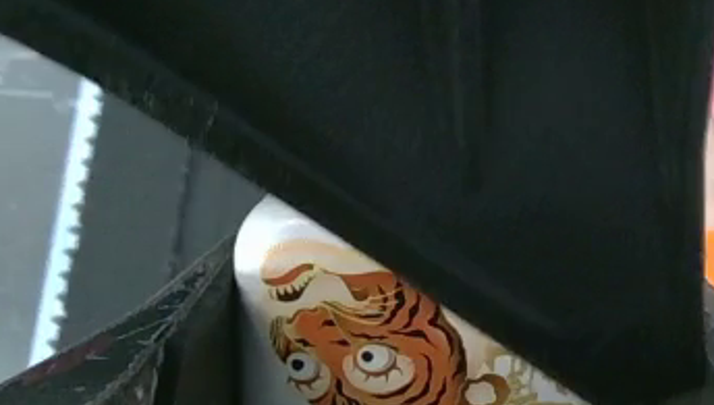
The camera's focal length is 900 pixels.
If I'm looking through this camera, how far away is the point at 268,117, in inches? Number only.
2.9
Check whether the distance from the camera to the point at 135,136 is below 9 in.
no
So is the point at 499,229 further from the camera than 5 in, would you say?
no
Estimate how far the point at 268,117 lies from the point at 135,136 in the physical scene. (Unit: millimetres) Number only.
394
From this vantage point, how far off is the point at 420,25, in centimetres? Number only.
7.3
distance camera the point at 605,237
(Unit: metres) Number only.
0.082
